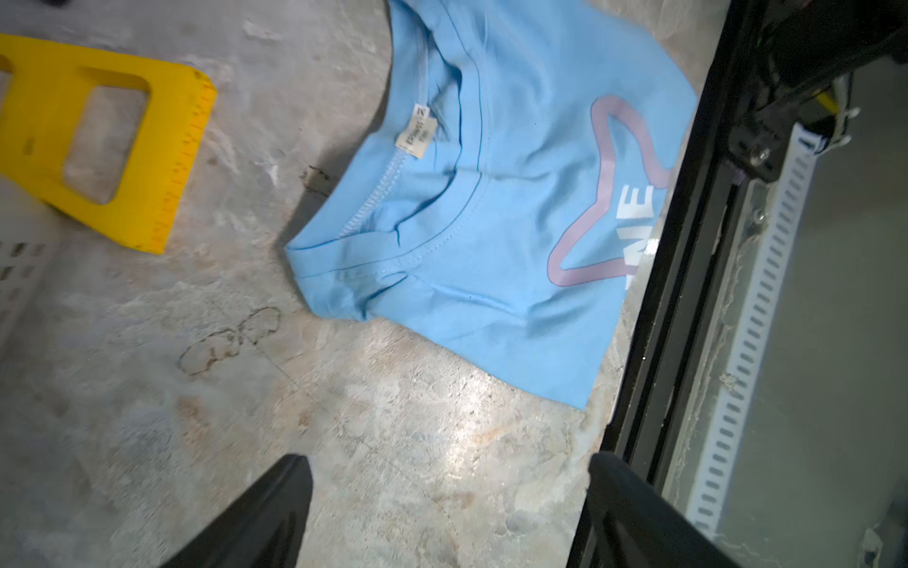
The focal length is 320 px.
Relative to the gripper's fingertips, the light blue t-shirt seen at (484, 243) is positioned 24 mm right, 12 mm up and 148 mm forward.
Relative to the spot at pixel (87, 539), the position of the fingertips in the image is higher.
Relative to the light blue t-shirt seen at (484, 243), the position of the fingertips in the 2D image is lower.
